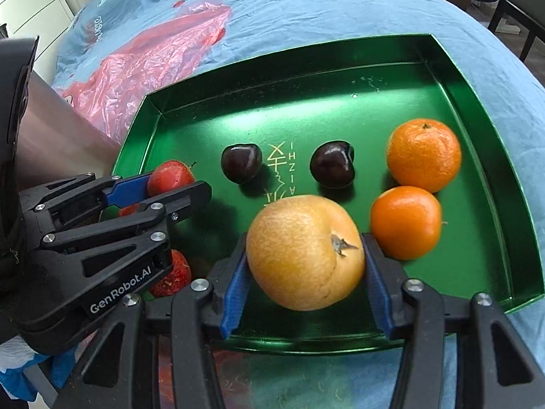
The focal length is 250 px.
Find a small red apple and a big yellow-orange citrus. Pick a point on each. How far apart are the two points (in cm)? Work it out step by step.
Small red apple: pixel (170, 177), depth ≈ 13.8 cm
Big yellow-orange citrus: pixel (306, 253), depth ≈ 8.7 cm
Gap in the image plane ≈ 9.0 cm
Depth gap = 13.8 - 8.7 = 5.1 cm
Straight-line distance = √(gap in the image plane² + depth gap²) = √(9.0² + 5.1²) = 10.3 cm
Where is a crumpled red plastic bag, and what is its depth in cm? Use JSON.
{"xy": [154, 61], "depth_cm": 30.1}
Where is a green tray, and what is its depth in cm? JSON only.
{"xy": [490, 131], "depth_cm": 12.4}
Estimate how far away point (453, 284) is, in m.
0.11
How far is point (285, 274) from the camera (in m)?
0.09
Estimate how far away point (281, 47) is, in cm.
25.0
